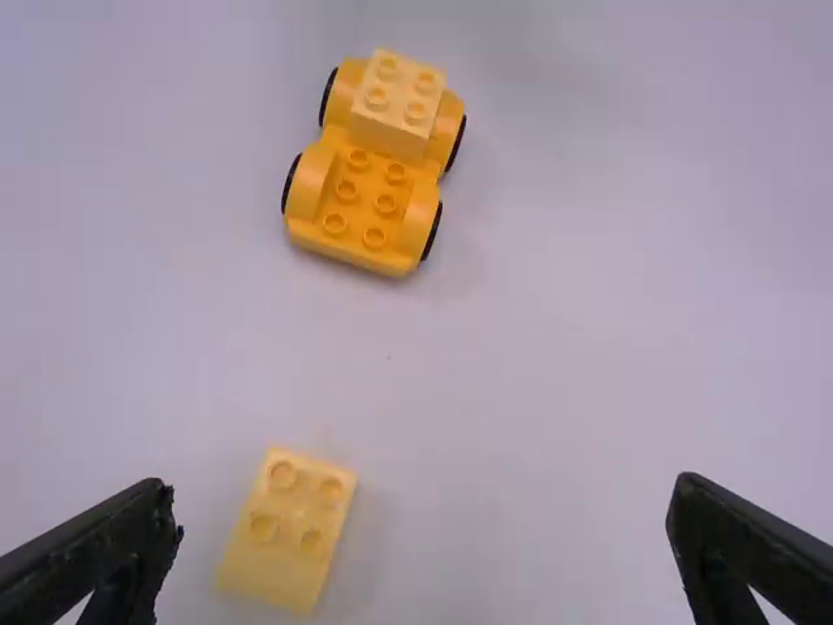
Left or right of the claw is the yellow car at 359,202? Left, as far as I can tell.
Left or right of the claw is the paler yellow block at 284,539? Left, as far as I can tell.
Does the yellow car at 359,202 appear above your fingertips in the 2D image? Yes.
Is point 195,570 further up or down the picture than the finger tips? Point 195,570 is further down in the picture.
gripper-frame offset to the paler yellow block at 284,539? Move the gripper 4.2 centimeters left, 5.6 centimeters down and 4.0 centimeters forward.
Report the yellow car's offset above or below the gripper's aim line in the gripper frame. Move 2.6 centimeters up.
